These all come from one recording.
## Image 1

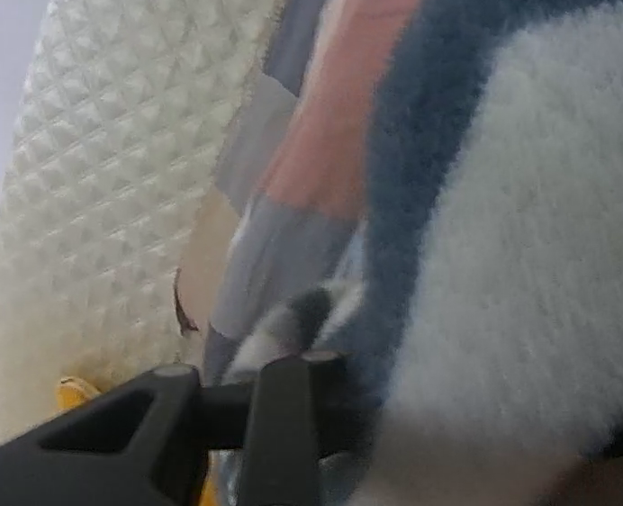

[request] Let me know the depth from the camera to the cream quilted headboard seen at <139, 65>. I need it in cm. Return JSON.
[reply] {"result_cm": 99.7}
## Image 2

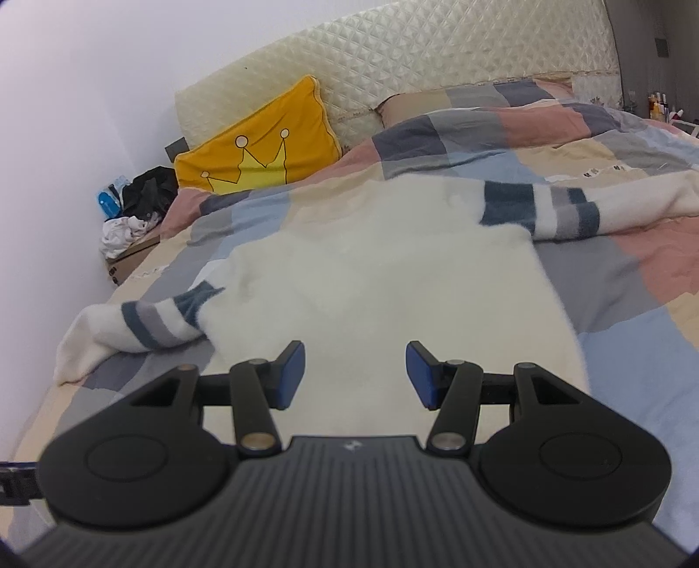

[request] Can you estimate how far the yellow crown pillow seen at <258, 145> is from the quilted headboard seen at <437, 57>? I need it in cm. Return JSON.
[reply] {"result_cm": 70.3}
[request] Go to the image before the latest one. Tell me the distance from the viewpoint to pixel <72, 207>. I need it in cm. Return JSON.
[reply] {"result_cm": 107.3}
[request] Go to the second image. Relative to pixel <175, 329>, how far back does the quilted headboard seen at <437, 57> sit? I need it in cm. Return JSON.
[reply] {"result_cm": 50.4}
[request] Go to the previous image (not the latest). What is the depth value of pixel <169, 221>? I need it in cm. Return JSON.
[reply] {"result_cm": 106.7}
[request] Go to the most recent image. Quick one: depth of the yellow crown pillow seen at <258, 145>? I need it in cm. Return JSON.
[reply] {"result_cm": 102.4}
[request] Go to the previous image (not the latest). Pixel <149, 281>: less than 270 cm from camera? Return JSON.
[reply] {"result": true}
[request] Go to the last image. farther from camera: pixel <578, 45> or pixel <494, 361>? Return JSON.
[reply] {"result": "pixel <578, 45>"}
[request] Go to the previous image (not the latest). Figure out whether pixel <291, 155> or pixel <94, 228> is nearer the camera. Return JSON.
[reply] {"result": "pixel <291, 155>"}
